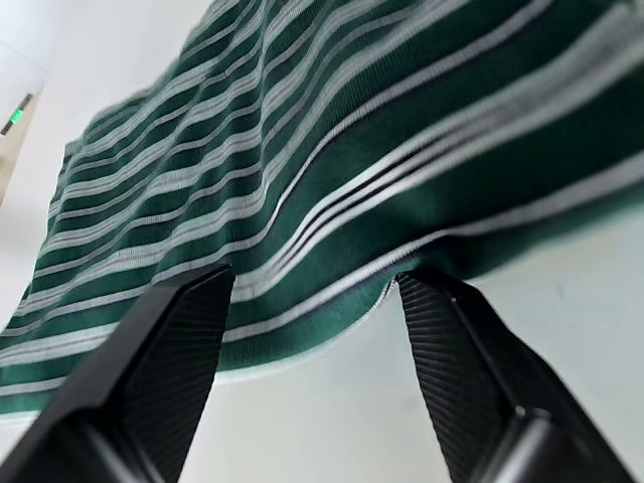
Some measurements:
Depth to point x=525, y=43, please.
3.6 inches.

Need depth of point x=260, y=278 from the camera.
4.7 inches.

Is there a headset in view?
Nope.

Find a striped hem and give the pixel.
x=331, y=252

